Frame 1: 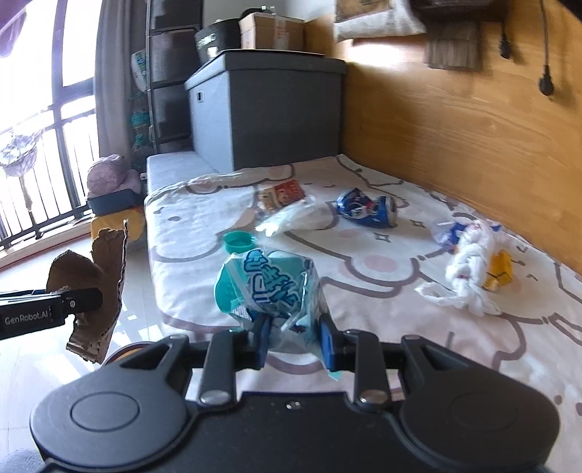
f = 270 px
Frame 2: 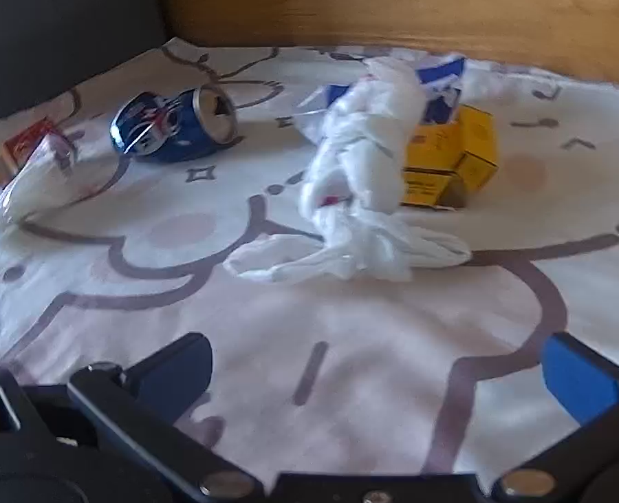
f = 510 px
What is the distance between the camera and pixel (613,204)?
261 mm.
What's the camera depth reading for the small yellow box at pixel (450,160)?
277 mm.
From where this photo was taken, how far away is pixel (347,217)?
253 mm.
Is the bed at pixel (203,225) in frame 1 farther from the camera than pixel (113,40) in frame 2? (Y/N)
N.
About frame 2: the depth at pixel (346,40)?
549 mm.
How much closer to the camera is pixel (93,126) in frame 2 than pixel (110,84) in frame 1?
645 mm.
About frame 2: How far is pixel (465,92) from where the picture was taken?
415 mm.
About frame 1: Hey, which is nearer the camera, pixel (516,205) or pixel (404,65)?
Pixel (516,205).
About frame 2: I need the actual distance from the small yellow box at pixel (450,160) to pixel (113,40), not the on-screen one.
627 mm.
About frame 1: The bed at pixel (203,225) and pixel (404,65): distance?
610 mm.
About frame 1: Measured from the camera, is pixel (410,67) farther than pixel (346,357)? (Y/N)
Y.
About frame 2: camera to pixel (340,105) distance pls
293 mm.
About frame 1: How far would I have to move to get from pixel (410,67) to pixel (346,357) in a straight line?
697 mm.
